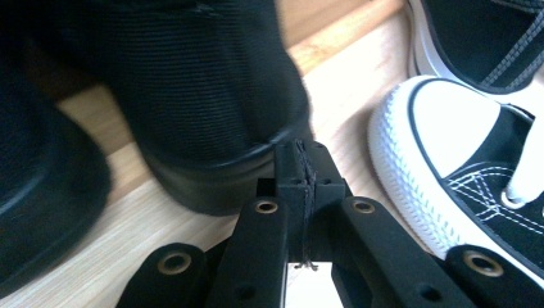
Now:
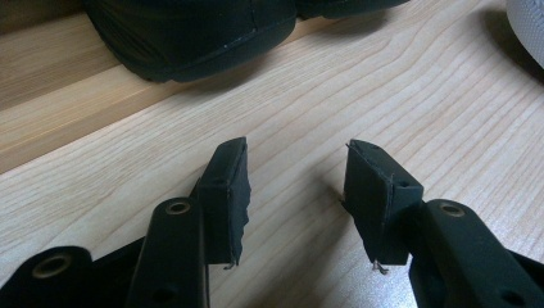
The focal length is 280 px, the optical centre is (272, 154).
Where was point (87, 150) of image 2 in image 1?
out of view
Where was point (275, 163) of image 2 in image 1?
out of view
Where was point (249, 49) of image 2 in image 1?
[28, 274]
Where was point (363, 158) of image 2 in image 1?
on the gripper
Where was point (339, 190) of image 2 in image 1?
out of view
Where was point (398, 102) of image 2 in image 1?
hidden
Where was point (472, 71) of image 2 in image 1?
hidden
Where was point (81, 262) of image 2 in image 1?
on the gripper
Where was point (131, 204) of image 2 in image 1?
out of view
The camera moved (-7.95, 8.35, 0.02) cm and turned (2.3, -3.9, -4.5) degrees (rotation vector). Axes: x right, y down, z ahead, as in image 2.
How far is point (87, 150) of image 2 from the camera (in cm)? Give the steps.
Same point in image 1: out of view, so can't triangulate
Depth ≈ 11.5 cm
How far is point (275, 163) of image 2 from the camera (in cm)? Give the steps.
Same point in image 1: out of view, so can't triangulate
Depth ≈ 11.7 cm
